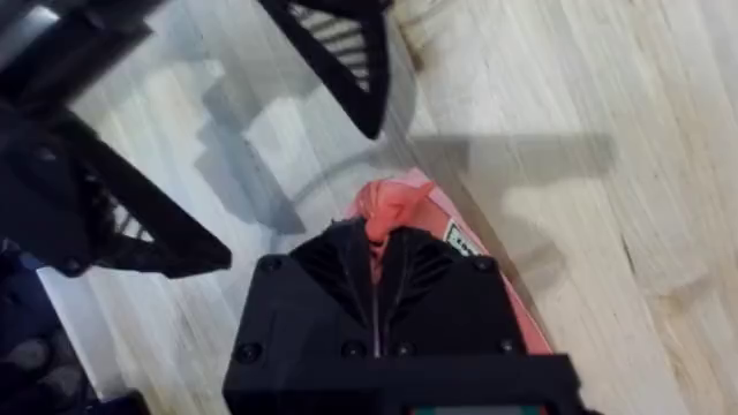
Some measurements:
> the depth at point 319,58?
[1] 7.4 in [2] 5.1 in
1
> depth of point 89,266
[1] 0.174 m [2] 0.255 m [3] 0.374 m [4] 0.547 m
1
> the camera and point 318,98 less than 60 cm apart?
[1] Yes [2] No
1
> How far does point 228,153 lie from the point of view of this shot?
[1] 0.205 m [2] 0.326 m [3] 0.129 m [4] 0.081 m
2
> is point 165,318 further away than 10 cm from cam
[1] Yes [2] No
1
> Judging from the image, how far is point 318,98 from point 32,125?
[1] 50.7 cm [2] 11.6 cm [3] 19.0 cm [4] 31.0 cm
3
